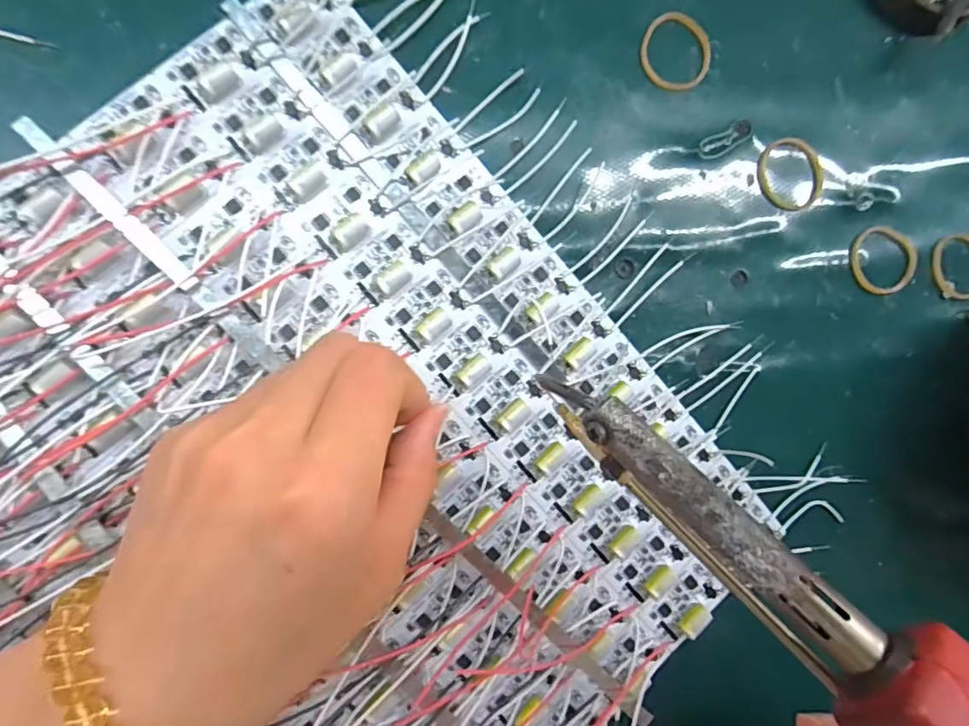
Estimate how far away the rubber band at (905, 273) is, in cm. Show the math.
Endpoints: (883, 226), (883, 296)
True size ~ 3.1 cm
Size in the image = 296 - 226 = 70 px
Focal length ~ 530 px
Distance = focal length * true size / size in the image = 530 * 3.1 / 70 = 23.5 cm
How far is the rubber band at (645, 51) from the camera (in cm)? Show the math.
Endpoints: (675, 11), (675, 92)
True size ~ 3.3 cm
Size in the image = 92 - 11 = 81 px
Distance = focal length * true size / size in the image = 530 * 3.3 / 81 = 21.6 cm
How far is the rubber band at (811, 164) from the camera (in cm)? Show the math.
Endpoints: (790, 137), (790, 211)
True size ~ 3.2 cm
Size in the image = 211 - 137 = 74 px
Distance = focal length * true size / size in the image = 530 * 3.2 / 74 = 22.9 cm
